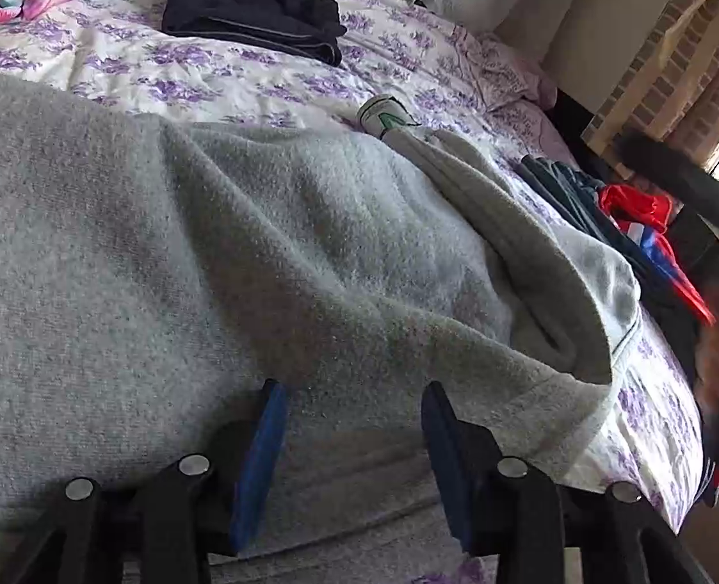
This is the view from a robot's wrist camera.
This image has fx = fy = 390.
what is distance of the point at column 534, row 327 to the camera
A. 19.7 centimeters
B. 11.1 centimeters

A

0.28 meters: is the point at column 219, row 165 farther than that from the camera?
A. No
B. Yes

A

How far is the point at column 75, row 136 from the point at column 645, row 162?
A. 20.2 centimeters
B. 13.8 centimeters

A

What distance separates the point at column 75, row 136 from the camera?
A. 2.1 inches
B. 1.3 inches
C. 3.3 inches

C

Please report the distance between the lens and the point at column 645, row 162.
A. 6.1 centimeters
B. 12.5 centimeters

B

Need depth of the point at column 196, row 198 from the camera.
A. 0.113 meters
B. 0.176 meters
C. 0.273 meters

A

